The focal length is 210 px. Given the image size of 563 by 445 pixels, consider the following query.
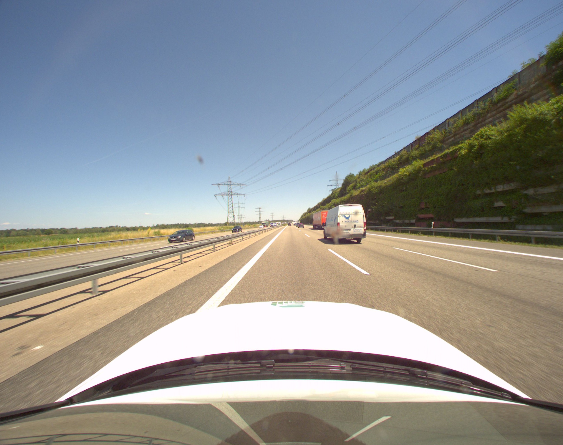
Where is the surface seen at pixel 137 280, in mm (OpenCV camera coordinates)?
(-4323, 1706, 6166)

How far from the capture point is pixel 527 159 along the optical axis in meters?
14.6

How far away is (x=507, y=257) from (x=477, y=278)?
15.6ft

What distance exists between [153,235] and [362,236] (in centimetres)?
4049

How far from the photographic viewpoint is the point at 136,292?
16.4 ft

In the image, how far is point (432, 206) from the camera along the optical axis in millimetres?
24607

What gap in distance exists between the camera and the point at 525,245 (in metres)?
11.3

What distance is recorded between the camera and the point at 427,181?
1016 inches

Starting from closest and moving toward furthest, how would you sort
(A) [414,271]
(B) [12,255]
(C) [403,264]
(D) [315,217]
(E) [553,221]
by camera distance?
1. (A) [414,271]
2. (C) [403,264]
3. (E) [553,221]
4. (B) [12,255]
5. (D) [315,217]

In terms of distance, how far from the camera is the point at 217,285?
5.32 metres

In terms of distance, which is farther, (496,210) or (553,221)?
(496,210)

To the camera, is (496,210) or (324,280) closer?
(324,280)

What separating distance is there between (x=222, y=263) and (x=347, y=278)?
4.94 m

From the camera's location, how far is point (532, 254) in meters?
8.85

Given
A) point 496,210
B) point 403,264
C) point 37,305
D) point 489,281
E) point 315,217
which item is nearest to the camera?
point 37,305

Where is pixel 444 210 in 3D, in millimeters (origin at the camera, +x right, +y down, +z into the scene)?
(16694, -1149, 22097)

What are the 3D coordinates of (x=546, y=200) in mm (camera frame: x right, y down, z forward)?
(16640, -1299, 13446)

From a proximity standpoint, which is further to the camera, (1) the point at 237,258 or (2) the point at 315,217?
(2) the point at 315,217

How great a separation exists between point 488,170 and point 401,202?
13.6 metres

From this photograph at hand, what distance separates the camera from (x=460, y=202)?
20.4 metres

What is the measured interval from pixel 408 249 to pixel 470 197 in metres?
13.7

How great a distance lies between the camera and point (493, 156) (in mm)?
17648

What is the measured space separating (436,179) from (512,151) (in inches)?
335
